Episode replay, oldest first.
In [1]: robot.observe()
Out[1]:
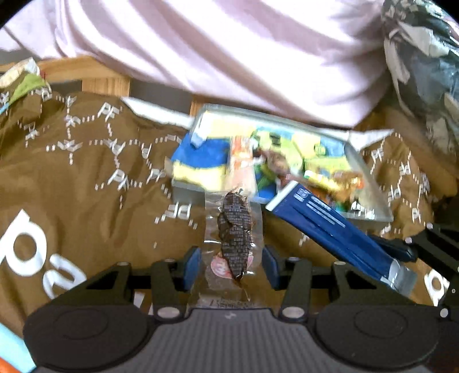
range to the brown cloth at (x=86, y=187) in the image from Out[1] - 21.1 cm
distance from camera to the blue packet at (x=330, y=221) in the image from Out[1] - 18.1 cm
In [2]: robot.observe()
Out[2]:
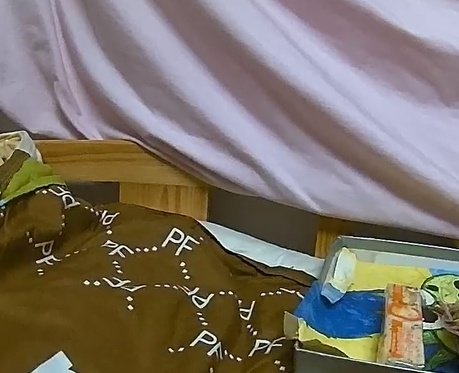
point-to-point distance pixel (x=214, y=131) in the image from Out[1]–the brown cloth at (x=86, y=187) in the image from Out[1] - 26.5 cm
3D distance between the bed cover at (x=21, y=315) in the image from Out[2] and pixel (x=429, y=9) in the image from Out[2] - 59.0 cm
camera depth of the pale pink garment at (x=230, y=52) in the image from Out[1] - 33.1 cm
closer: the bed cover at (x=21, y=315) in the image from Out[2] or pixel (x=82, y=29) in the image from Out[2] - the bed cover at (x=21, y=315) in the image from Out[2]
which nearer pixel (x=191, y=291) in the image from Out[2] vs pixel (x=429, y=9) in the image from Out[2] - pixel (x=191, y=291) in the image from Out[2]
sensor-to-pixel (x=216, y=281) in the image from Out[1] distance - 14.5 cm
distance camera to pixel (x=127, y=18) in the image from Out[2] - 58.7 cm
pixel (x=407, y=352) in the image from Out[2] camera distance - 34.5 cm
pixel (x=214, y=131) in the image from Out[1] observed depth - 40.2 cm
